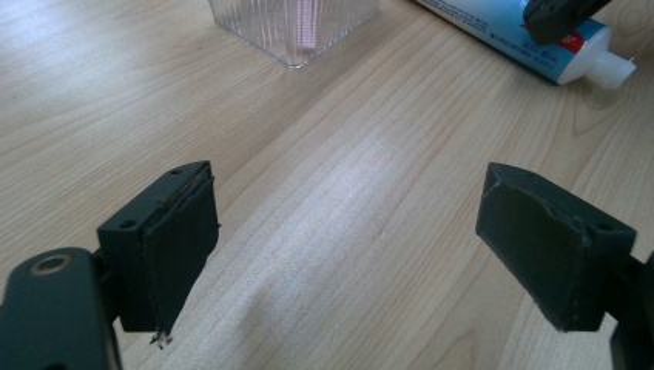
(1) Please identify which of the spot at x=23, y=130 and the spot at x=283, y=313 is nearest the camera.
Solution: The spot at x=283, y=313
(2) When you look at this photo, can you tell me which of the two, the spot at x=526, y=295 or the spot at x=616, y=19, is positioned farther away from the camera that took it?
Solution: The spot at x=616, y=19
(3) Along the viewing direction, how far away is the spot at x=323, y=73 (inches)? Round it.
Solution: Around 8 in
(4) Give me the range from the camera to the spot at x=20, y=124. Measure in inches. Round it.
Solution: Around 7 in
